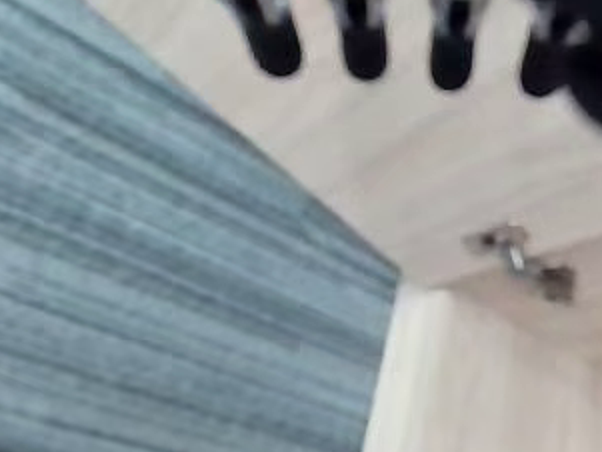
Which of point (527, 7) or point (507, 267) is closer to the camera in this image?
point (527, 7)

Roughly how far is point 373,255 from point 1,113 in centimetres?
30.2

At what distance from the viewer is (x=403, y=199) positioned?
44.1 centimetres

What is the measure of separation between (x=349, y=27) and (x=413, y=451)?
38.4cm

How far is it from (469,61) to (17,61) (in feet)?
1.291

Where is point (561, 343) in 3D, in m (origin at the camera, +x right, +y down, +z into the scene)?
(0.246, 0.113, 0.547)

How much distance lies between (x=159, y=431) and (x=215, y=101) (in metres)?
0.229

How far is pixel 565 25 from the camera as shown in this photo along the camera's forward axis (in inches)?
3.92

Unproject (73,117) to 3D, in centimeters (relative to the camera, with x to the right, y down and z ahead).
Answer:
(-15.5, -7.9, 47.2)

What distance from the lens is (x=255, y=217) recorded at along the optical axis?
52.0 cm

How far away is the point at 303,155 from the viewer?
456 millimetres

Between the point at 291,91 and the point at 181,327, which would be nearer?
the point at 291,91

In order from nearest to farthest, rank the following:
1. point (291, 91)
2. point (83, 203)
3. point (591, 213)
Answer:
point (591, 213)
point (291, 91)
point (83, 203)

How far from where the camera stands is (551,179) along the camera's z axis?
1.156 ft

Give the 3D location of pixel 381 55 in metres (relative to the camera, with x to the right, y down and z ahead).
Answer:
(0.023, -0.050, 0.172)

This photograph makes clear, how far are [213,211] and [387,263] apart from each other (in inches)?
6.73

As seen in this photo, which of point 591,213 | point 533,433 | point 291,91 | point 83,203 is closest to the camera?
point 591,213

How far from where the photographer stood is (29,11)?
47.6 cm

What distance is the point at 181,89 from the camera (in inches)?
20.35

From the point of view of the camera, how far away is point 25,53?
0.468 meters

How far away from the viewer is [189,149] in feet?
1.662

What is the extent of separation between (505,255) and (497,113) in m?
0.135

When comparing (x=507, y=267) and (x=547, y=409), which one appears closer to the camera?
(x=507, y=267)
